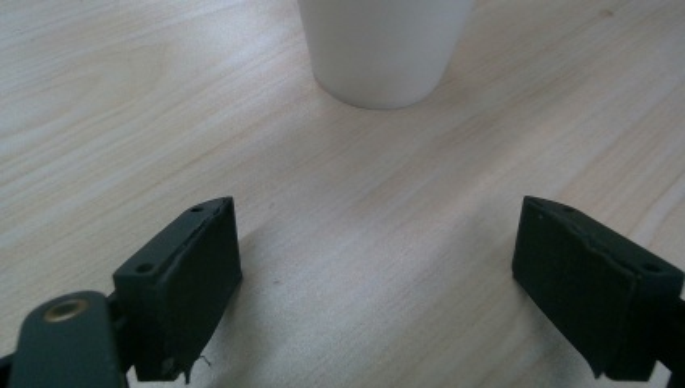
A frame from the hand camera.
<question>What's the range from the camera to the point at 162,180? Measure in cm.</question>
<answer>Estimated at 11.8 cm.</answer>
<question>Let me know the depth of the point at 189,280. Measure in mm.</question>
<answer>The camera is 67 mm from the point at 189,280.</answer>
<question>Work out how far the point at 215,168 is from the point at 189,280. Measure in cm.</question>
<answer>Roughly 6.0 cm in a straight line.</answer>
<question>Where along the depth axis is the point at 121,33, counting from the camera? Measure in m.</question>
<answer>The point at 121,33 sits about 0.157 m away.</answer>
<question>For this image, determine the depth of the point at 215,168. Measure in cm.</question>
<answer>Somewhere near 12.0 cm.</answer>
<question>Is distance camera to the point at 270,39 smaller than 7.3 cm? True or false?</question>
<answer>False.</answer>
